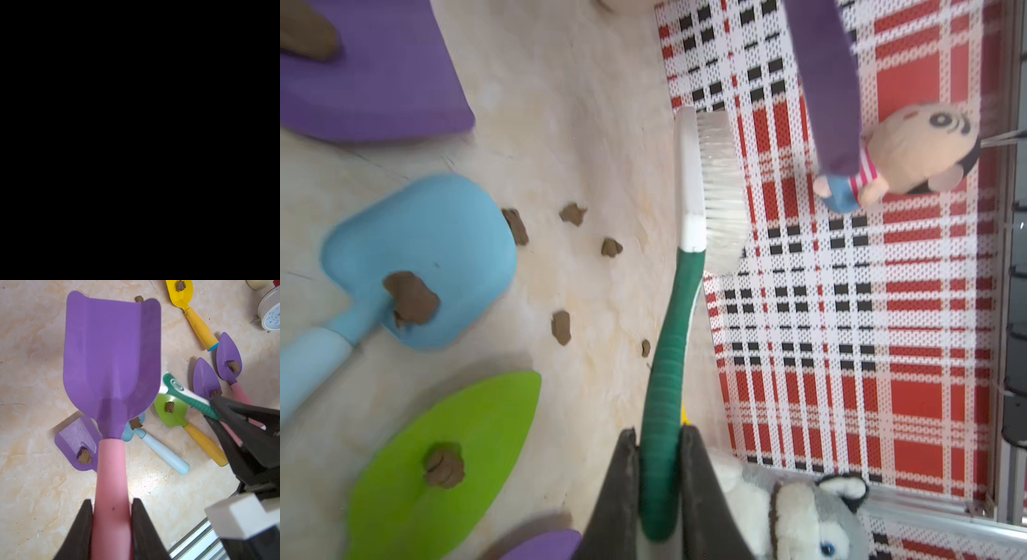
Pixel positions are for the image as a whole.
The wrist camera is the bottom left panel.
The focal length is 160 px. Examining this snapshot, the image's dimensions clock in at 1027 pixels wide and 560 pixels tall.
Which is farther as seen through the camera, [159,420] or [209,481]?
[209,481]

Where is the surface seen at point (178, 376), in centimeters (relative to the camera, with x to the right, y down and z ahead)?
(8.2, -9.2, 37.2)

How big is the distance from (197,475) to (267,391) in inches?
10.85

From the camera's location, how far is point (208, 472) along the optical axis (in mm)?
375

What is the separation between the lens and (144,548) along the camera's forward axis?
63 mm

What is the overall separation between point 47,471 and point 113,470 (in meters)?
0.231

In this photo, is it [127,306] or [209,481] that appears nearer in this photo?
[127,306]

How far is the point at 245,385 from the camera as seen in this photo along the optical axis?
0.435 m

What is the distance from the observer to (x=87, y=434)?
27.7 centimetres

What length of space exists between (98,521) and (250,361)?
19.94 inches

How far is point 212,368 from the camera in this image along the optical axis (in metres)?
0.407

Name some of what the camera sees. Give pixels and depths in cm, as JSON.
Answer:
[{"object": "purple trowel", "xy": [111, 352], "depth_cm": 11.7}]

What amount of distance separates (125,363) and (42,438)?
0.226 m

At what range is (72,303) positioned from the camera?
105 millimetres

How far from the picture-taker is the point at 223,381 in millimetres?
413

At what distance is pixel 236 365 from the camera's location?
0.414 meters

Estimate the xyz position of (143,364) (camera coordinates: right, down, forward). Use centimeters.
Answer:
(0.2, -4.0, 12.1)

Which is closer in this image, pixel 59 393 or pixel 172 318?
pixel 59 393
